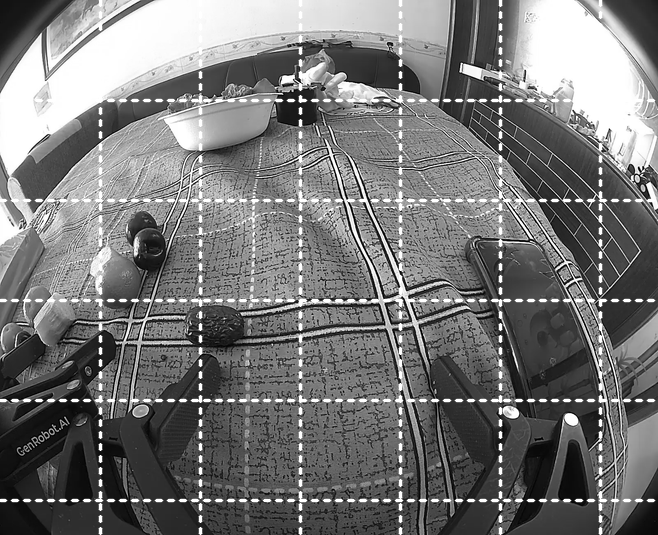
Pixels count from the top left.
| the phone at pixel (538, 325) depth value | 106 mm |
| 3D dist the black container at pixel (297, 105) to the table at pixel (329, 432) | 342 mm |
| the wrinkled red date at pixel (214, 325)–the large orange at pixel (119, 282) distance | 77 mm |
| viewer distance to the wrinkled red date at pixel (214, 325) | 111 mm |
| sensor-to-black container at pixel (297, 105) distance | 265 mm |
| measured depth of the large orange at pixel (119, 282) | 117 mm |
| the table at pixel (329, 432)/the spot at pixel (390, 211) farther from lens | the spot at pixel (390, 211) |
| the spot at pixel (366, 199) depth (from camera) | 169 mm |
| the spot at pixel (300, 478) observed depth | 78 mm |
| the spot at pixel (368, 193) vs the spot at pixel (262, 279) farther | the spot at pixel (368, 193) |
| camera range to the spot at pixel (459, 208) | 176 mm |
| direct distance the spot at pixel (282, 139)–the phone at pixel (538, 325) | 284 mm |
